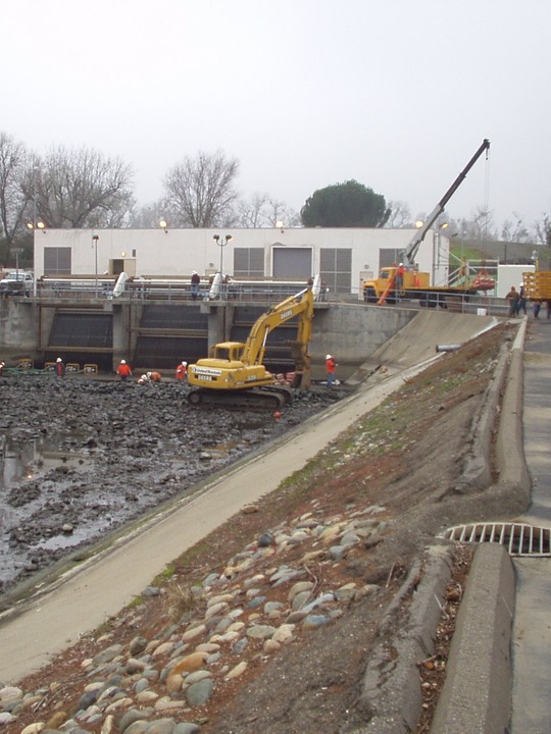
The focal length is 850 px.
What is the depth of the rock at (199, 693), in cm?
599.8
